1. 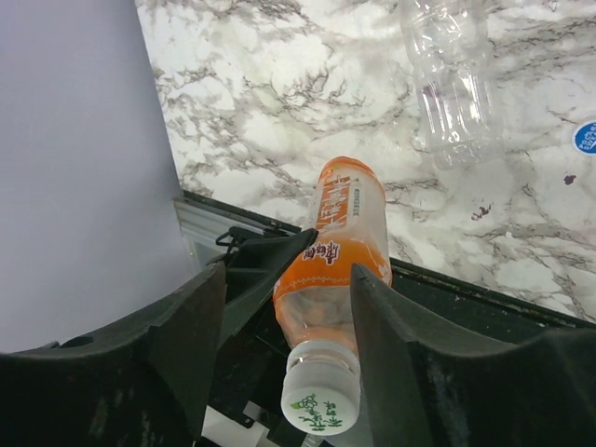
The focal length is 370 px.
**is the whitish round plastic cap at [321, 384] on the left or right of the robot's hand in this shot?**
right

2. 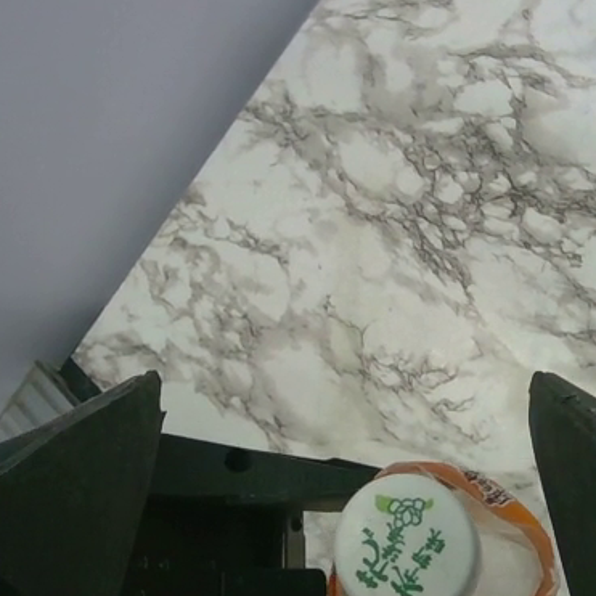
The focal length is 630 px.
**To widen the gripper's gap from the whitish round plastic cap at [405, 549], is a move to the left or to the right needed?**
left

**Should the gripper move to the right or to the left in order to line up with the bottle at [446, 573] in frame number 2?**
right

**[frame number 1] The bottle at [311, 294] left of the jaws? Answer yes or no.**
No.

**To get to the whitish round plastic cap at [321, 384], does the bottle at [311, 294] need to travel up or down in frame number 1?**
down

